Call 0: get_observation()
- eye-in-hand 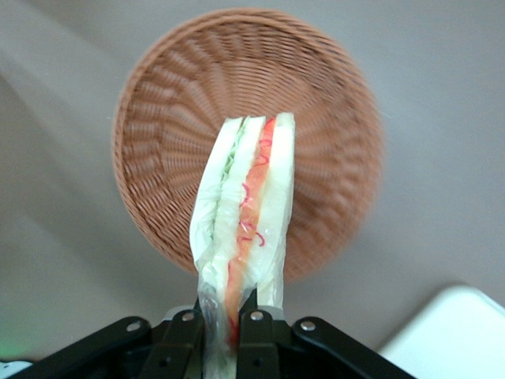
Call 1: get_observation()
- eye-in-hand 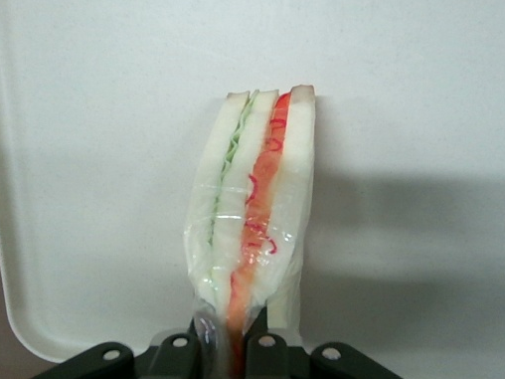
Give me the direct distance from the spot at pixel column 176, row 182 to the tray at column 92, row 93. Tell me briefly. approx 72 mm
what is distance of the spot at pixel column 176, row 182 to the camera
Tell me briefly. About 234 mm.
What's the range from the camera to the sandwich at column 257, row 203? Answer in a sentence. It's 140 mm away.
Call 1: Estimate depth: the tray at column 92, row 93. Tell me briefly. Looks like 230 mm.
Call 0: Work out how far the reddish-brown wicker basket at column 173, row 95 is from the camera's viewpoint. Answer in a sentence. It's about 361 mm away.
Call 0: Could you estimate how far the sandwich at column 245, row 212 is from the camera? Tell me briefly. Roughly 151 mm.
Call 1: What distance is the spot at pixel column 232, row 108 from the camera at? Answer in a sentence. It's 176 mm away.
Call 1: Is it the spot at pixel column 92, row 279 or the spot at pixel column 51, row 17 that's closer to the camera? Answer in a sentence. The spot at pixel column 51, row 17 is the nearer one.
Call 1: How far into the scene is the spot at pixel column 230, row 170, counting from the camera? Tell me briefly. Estimated at 151 mm.
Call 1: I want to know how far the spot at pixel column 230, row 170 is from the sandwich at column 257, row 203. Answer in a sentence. I get 20 mm.
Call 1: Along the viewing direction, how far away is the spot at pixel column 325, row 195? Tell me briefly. 220 mm, roughly.
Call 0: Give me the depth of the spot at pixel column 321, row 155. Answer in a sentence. That's 345 mm.
